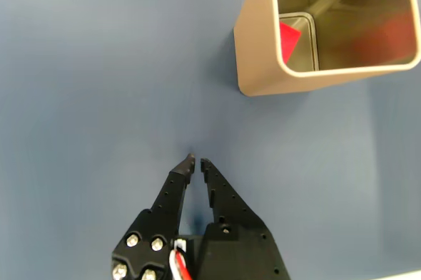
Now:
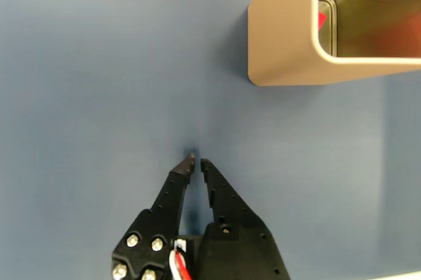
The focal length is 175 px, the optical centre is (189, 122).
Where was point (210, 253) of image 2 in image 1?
on the gripper
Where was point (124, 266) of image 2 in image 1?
on the gripper
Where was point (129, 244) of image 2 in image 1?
on the gripper
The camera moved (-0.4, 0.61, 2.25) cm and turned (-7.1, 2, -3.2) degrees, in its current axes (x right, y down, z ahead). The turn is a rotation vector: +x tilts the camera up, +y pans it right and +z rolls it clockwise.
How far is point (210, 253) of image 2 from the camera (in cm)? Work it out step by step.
Same point in image 1: it moves with the camera, so can't triangulate
Depth by eye ≈ 7.0 cm
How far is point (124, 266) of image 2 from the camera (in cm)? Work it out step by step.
Same point in image 1: it moves with the camera, so can't triangulate
Depth by eye ≈ 6.9 cm
